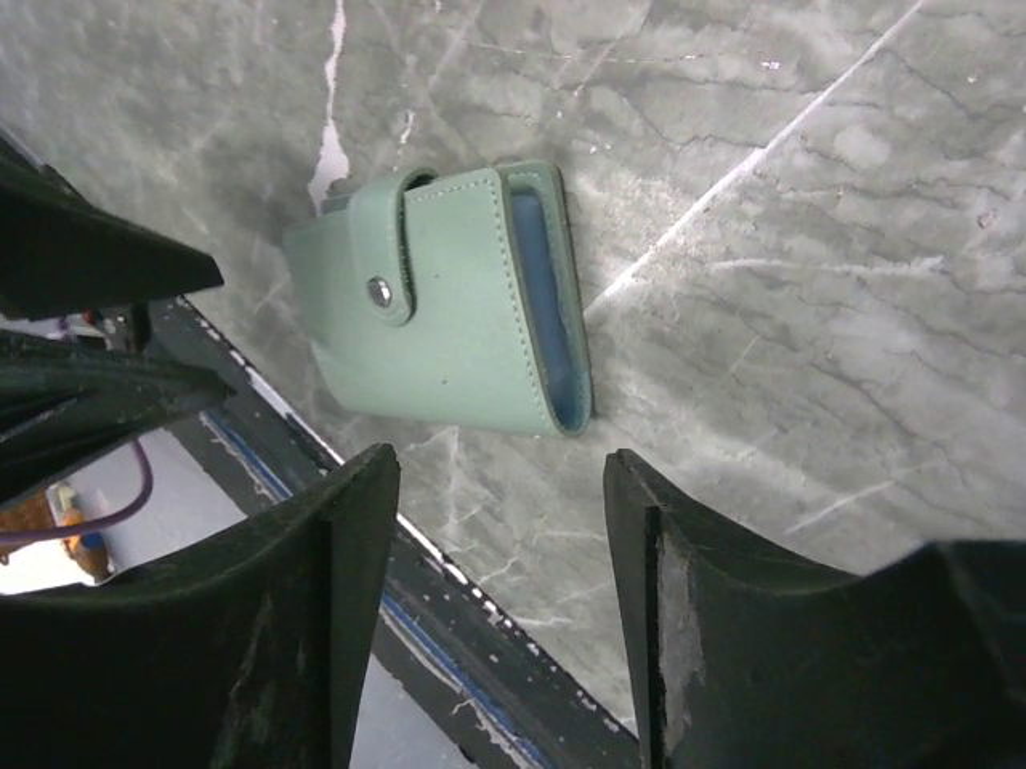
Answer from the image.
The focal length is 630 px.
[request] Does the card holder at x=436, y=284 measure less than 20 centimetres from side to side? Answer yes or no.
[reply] Yes.
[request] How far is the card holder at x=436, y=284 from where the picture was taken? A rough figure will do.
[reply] ~18 centimetres.
